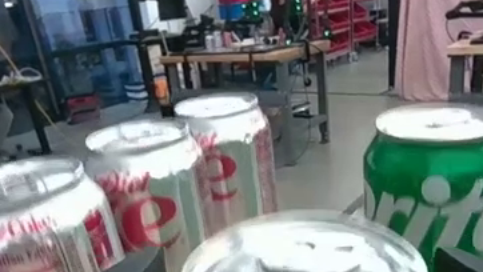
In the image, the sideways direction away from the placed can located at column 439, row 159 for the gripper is left.
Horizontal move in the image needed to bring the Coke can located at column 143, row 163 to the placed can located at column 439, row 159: right.
